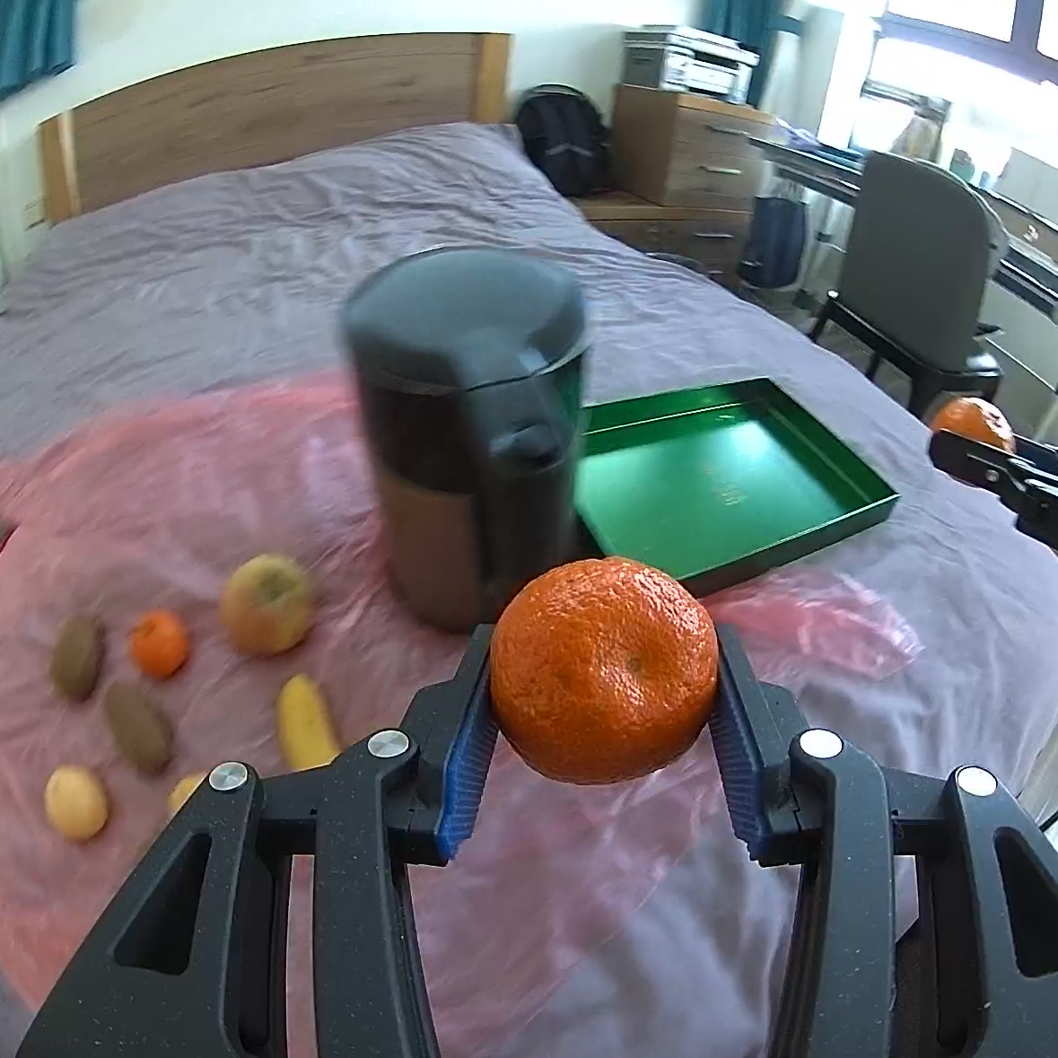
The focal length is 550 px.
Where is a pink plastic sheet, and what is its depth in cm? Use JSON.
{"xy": [135, 512], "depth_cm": 37.2}
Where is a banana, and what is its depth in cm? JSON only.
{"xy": [310, 744], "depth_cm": 28.1}
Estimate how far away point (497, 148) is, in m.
1.348
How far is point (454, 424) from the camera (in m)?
0.239
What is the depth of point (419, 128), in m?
1.293
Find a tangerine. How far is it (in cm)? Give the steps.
Pixel: (604, 654)
Edges: (490, 670), (716, 670)
Size in the image = 716 - 490 = 226 px
Real size ≈ 4.1 cm
Depth = focal length · real size / size in the image = 550 · 4.1 / 226 = 10.0 cm
